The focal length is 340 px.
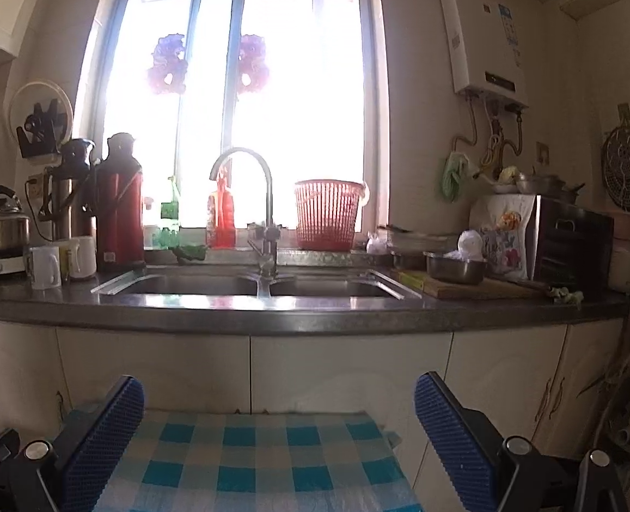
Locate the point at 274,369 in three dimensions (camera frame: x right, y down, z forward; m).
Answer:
(-0.073, 0.207, 0.586)

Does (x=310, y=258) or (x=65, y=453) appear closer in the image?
(x=65, y=453)

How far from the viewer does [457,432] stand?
0.084 meters

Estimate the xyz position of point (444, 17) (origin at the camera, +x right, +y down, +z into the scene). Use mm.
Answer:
(570, -1011, 1077)

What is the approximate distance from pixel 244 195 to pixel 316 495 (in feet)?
3.212

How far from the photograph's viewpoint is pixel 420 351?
2.060ft

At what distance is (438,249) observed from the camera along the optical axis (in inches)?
37.32

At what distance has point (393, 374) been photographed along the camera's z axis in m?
0.624

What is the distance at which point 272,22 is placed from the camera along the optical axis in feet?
3.763

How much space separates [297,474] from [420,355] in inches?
13.33

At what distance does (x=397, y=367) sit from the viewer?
62.4cm

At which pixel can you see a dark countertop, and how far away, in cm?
(280, 309), 55.3 cm

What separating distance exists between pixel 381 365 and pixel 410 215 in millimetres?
666

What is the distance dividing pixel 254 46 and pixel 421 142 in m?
0.751

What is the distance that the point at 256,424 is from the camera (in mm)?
551

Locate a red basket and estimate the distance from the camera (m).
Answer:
[329, 214], 1.043 m

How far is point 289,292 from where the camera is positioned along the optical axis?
2.909ft

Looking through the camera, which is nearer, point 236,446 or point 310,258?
point 236,446

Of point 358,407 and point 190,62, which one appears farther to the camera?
point 190,62
